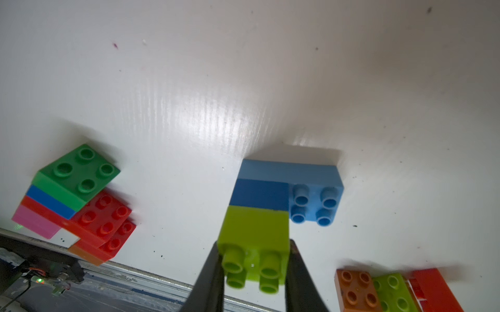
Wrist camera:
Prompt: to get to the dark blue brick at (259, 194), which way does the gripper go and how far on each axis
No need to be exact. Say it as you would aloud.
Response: Right zero centimetres, up three centimetres and forward one centimetre.

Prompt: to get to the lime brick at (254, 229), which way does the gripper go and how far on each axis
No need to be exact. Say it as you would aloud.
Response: Right zero centimetres, up two centimetres and back one centimetre.

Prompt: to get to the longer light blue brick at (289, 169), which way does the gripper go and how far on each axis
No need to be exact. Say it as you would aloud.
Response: Right two centimetres, up three centimetres and forward three centimetres.

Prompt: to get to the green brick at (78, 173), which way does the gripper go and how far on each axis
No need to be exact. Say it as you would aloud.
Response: Left twelve centimetres, up two centimetres and forward four centimetres.

